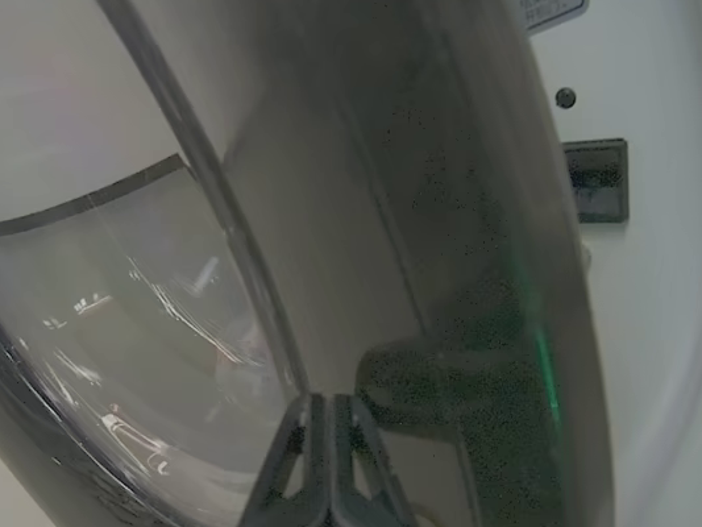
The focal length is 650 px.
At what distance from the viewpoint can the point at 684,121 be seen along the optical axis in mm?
136

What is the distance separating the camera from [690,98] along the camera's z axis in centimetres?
13.2

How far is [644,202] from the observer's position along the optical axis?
0.153 metres

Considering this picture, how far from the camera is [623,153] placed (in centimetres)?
15.2

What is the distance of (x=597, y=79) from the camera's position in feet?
0.483

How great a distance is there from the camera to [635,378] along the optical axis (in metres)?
0.170

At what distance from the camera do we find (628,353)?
0.558 feet
